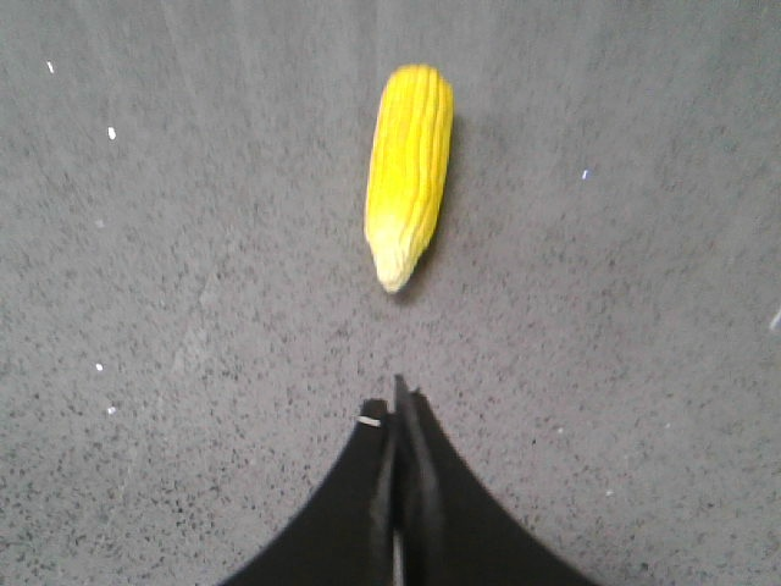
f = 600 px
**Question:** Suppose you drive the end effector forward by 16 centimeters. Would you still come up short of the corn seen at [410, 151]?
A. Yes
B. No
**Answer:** A

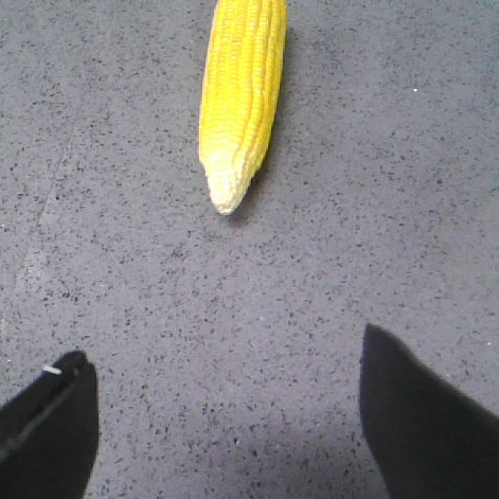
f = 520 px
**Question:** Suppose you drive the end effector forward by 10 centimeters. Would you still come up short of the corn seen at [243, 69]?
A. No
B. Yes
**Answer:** B

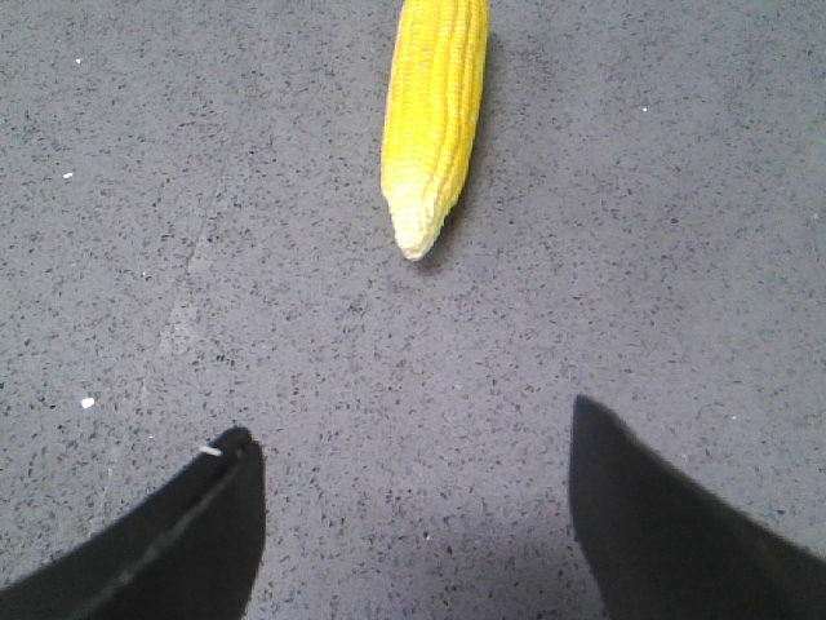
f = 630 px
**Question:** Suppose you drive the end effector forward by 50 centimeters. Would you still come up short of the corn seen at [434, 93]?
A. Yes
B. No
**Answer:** B

